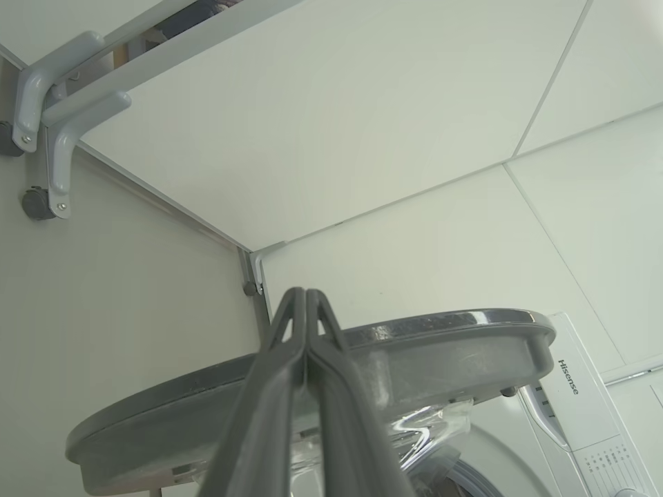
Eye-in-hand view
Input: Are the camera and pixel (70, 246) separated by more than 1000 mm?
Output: no
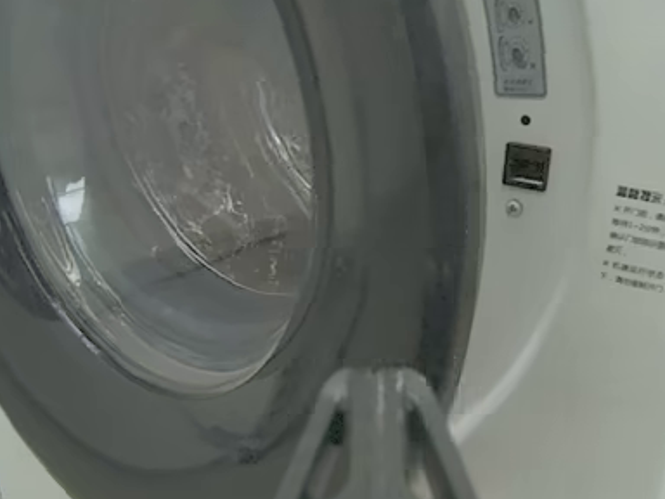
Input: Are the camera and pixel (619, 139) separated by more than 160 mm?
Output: yes
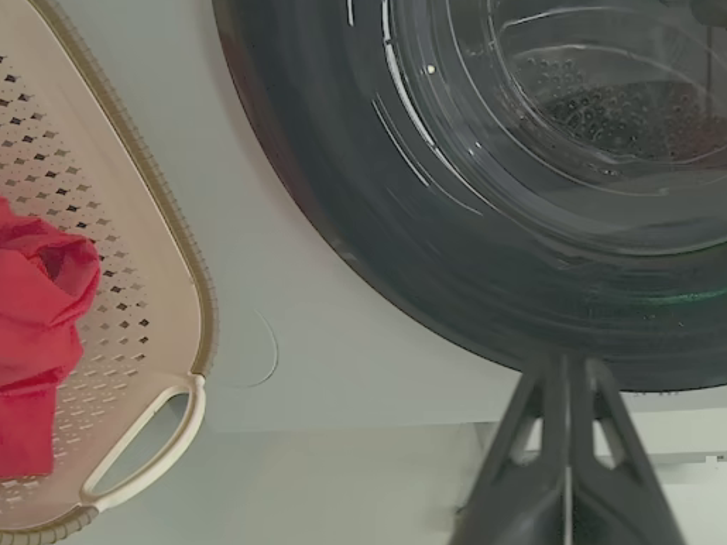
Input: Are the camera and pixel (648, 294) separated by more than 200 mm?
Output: yes
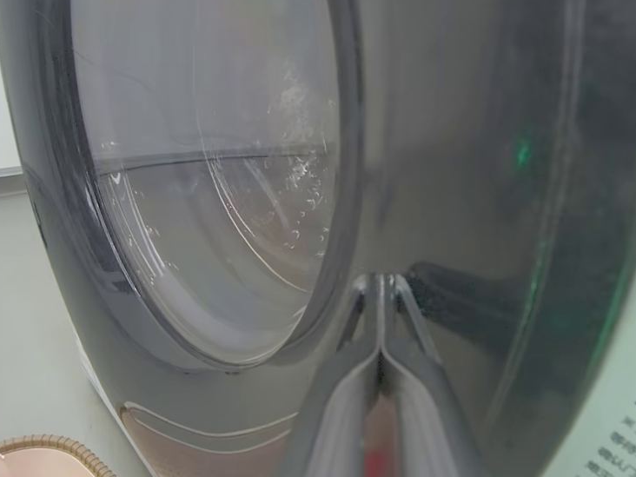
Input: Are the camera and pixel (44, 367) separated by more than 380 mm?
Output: yes
